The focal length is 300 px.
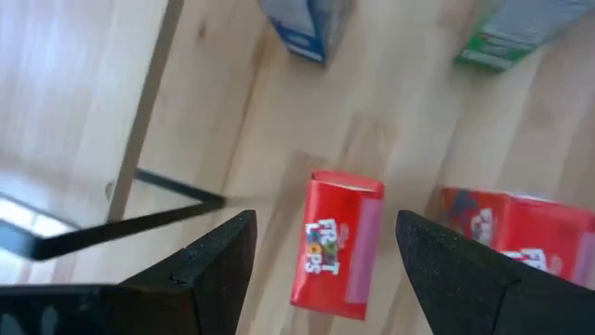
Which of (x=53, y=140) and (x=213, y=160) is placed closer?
(x=53, y=140)

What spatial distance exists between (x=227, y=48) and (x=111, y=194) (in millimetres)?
196

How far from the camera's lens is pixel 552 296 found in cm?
4.9

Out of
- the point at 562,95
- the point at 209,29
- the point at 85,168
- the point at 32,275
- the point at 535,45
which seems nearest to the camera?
the point at 85,168

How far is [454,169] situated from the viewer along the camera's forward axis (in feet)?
0.85

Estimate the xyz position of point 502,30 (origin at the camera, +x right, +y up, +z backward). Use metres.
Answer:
(0.130, 0.090, -0.192)

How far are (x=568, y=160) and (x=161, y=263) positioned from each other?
30.8cm

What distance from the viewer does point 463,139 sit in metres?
0.26

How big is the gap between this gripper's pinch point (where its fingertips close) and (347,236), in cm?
4.7

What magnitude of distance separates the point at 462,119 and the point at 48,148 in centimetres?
29.4

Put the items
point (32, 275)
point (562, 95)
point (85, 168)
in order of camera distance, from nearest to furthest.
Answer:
point (85, 168) < point (562, 95) < point (32, 275)

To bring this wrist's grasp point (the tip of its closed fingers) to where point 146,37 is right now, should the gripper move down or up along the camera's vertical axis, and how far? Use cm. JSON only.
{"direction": "up", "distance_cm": 8.6}

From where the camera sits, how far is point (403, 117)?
0.875ft

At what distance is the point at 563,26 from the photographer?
0.553ft

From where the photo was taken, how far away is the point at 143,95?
152mm

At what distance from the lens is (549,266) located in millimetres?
136

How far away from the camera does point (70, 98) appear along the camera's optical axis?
0.16 meters

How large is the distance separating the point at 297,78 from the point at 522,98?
0.19 m

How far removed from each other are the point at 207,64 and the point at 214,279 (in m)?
0.28

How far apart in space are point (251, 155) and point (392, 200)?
13.8 centimetres

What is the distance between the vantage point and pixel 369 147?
0.893 feet

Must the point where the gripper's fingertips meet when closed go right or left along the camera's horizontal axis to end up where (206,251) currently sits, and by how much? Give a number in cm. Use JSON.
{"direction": "left", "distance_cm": 3.3}

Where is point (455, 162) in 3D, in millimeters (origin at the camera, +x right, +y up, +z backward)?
(134, 7, -259)

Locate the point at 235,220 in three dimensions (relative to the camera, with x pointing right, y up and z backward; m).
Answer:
(-0.020, -0.016, -0.095)

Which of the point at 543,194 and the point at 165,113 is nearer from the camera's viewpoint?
the point at 543,194

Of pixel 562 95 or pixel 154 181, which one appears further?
pixel 154 181

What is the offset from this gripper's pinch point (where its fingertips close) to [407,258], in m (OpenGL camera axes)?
(0.025, -0.010, 0.012)
